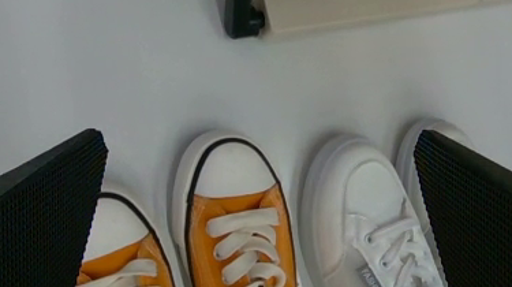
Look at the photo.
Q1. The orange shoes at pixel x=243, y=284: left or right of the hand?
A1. Left.

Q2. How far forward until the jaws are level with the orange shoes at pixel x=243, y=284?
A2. 0.043 meters.

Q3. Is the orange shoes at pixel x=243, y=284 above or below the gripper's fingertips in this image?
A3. Below.

